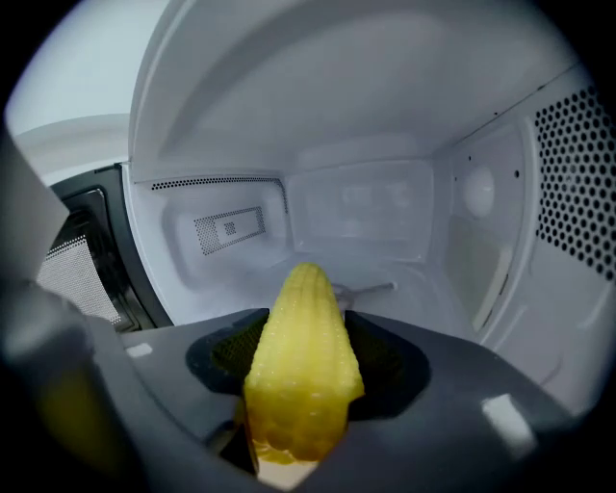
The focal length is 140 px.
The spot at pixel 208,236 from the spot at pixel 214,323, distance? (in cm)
I get 17.7 centimeters.
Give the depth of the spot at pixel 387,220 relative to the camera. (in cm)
24.4 centimeters from the camera.
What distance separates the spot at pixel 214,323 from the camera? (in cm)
Somewhere near 6.2 centimeters.
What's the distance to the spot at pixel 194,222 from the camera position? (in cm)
Close to 17.2 centimeters.
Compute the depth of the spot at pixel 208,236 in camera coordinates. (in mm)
It's roughly 196 millimeters from the lens.
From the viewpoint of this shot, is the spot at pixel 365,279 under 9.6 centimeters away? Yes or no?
no
